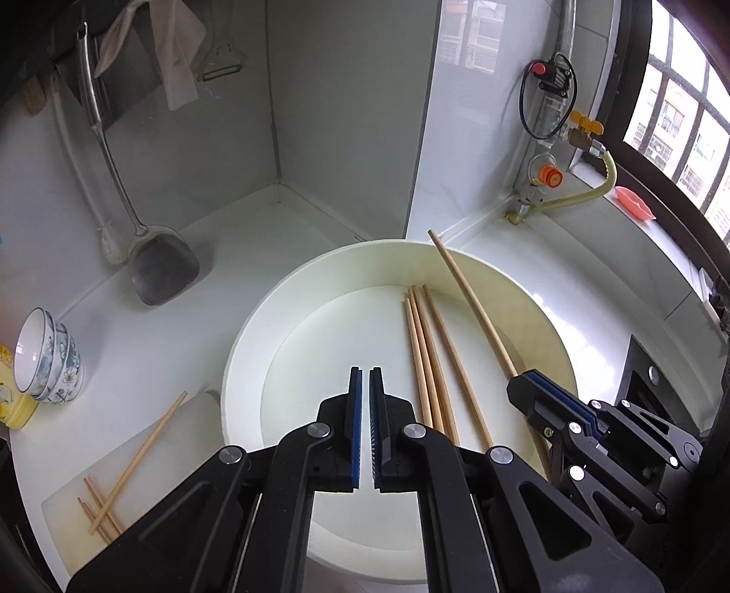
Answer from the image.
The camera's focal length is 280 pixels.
Q1. Which is at a greater distance from the camera, the point at 458,91 or the point at 327,209?
A1. The point at 327,209.

Q2. Give me the range from the camera to the point at 573,433. [inches]
A2. 3.4 inches.

Q3. Give me the range from the camera to the point at 554,150. [inches]
A3. 13.0 inches.

Q4. Can you measure the point at 206,313 to the point at 341,122, in inches?
A4. 10.8 inches.

Q5. how far apart the point at 143,263 and the point at 458,91
[inches]
A5. 15.1 inches.

Q6. Let me know the depth of the point at 143,263. [inches]
A6. 10.2 inches.

Q7. Along the viewing direction, how far away is the point at 206,313, in inches?
A7. 12.2 inches.

Q8. Checking: how far is the point at 341,122 from my camera right now, in inches?
A8. 10.0 inches.

